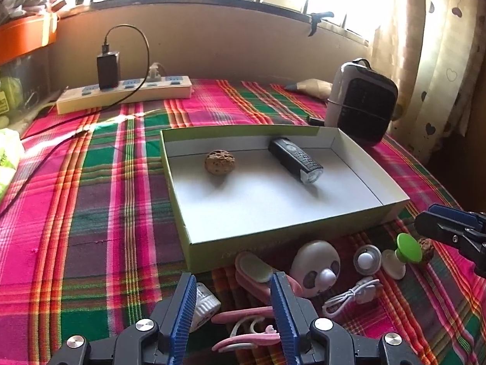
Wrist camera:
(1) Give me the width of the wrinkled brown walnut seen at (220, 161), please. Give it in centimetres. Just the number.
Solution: 3.0
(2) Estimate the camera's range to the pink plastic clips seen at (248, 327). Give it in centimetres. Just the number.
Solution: 13.2
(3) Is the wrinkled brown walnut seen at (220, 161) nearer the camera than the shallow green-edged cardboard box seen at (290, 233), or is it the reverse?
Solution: shallow green-edged cardboard box
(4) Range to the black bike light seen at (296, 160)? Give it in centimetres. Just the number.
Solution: 24.0
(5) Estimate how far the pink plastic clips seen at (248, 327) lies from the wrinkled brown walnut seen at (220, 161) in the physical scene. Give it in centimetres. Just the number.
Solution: 14.7
